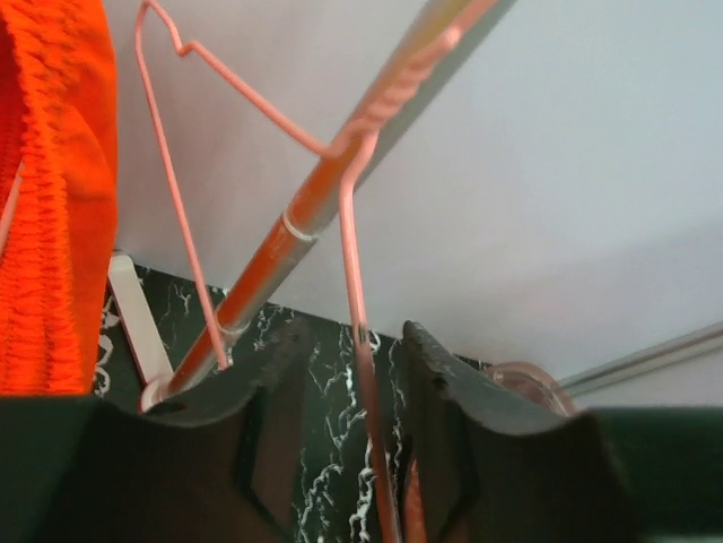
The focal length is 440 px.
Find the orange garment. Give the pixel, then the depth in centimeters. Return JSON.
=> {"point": [57, 170], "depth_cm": 15}
